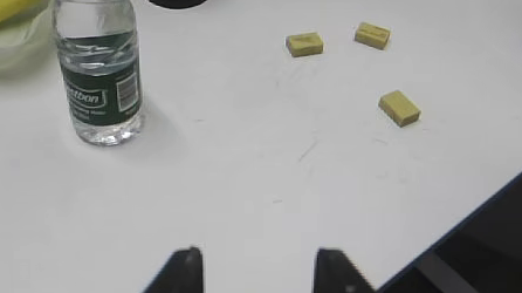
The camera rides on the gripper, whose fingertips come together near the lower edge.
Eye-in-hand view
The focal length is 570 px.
the yellow eraser seen at column 402, row 110 side-to-side offset from the jaws: Right 13.5 centimetres
camera range to the yellow eraser seen at column 402, row 110: 51.3 centimetres
